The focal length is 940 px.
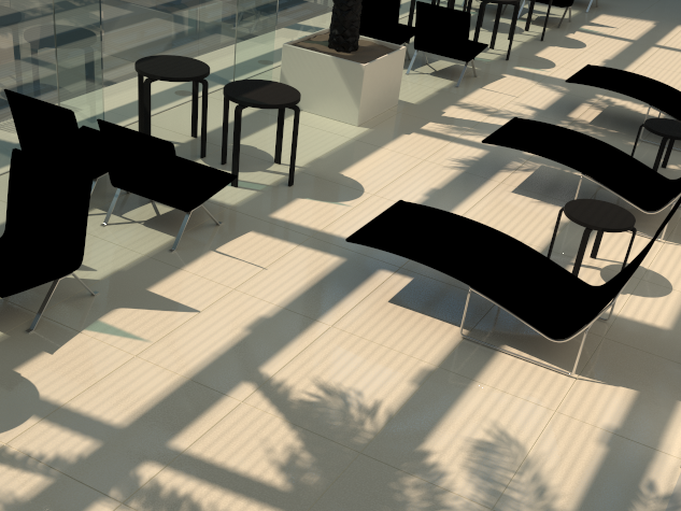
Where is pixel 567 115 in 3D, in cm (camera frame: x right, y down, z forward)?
(265, -160, 1142)

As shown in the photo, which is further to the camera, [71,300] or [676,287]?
[676,287]

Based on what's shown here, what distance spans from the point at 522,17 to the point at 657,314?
940 cm

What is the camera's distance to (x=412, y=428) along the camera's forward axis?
560 cm

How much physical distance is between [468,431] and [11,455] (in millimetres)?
2663

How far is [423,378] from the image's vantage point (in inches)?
241

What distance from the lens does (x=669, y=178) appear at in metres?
9.94

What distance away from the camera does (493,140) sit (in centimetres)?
902

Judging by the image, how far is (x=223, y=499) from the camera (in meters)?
4.85

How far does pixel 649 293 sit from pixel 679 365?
1054 millimetres

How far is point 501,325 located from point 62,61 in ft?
14.7

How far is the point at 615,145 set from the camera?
419 inches

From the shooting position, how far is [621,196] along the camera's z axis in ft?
27.9

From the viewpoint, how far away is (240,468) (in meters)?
5.09

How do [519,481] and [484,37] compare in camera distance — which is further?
[484,37]

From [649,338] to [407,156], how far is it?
355cm

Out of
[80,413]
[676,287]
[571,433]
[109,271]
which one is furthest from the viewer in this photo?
[676,287]

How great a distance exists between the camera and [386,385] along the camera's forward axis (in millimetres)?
5985

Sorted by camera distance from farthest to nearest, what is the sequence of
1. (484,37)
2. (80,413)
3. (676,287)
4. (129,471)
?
(484,37) > (676,287) > (80,413) > (129,471)

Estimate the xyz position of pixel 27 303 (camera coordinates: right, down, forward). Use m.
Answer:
(-2.14, 0.33, 6.38)

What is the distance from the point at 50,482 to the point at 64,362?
115 centimetres

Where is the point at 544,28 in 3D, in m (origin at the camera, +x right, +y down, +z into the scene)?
(2.96, -3.24, 14.36)

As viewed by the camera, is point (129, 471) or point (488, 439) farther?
point (488, 439)
